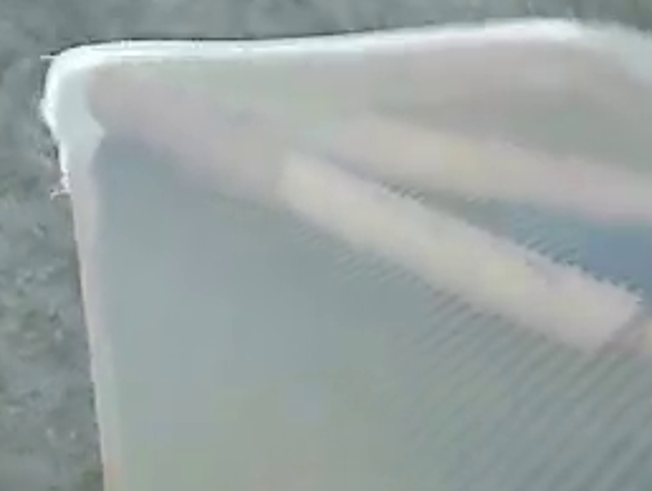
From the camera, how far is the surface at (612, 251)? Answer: roughly 20.3 centimetres
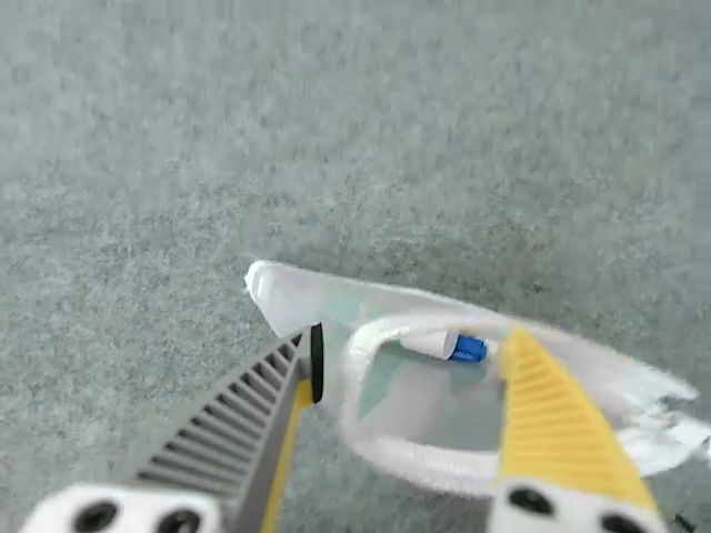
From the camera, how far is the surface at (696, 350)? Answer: roughly 36.4 centimetres
